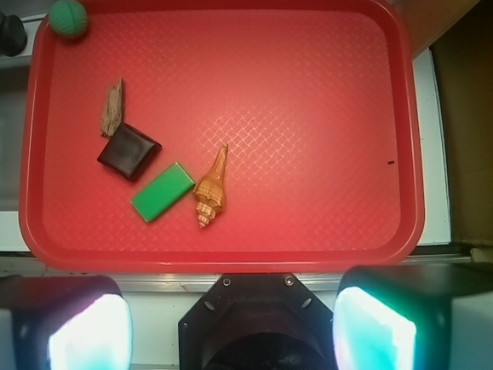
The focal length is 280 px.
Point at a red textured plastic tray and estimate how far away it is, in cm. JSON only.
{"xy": [306, 83], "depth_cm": 30.2}
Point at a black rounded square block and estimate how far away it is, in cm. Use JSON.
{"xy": [128, 151], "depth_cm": 27.8}
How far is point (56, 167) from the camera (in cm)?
30.0
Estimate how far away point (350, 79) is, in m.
0.301
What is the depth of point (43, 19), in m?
0.303
